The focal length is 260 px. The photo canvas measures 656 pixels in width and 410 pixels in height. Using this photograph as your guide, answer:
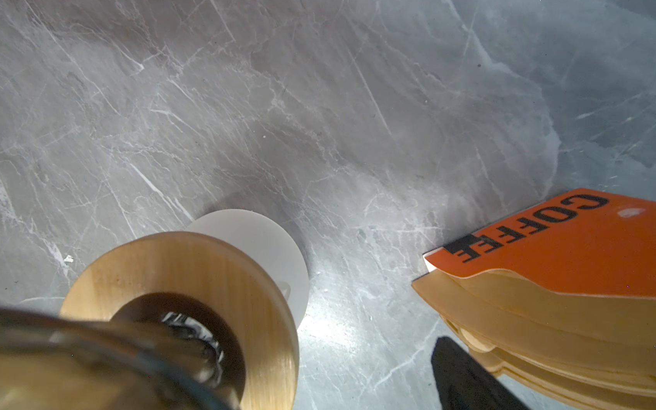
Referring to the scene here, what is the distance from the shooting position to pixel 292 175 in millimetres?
189

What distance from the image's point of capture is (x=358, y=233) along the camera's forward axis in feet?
0.639

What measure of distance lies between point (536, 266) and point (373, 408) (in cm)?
15.9

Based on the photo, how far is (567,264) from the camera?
0.429ft

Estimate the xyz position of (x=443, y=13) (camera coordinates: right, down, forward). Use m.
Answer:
(0.076, -0.119, 0.178)

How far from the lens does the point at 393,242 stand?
0.196 meters

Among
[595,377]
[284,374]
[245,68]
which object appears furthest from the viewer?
[245,68]

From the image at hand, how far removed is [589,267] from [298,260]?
15.4 cm

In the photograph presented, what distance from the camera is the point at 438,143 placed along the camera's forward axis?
7.39 inches

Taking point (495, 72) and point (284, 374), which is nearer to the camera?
point (284, 374)

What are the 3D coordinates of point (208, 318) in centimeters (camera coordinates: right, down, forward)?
(-4.6, 4.1, 9.7)

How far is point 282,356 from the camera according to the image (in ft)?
0.328

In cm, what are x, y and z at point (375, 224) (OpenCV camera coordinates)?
(3.4, 1.3, 19.4)

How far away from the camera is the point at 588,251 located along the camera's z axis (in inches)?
5.25

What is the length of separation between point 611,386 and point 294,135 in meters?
0.206

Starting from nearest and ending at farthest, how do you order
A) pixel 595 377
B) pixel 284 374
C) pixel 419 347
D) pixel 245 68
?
pixel 284 374 < pixel 595 377 < pixel 245 68 < pixel 419 347

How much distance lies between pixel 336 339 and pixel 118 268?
159mm

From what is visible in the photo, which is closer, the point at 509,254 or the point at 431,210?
the point at 509,254

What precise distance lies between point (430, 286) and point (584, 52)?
17.6 cm

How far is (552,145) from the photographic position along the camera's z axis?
0.189 m

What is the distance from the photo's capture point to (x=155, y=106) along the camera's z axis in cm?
18.1

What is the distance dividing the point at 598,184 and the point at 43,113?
0.404 metres
